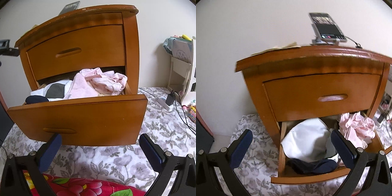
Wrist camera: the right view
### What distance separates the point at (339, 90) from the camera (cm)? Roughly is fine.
24 cm

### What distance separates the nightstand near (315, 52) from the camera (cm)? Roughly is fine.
16 cm

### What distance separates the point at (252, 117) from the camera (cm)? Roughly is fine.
73 cm

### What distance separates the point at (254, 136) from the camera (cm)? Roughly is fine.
57 cm

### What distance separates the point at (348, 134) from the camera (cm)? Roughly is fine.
23 cm

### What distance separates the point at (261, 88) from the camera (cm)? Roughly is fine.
23 cm

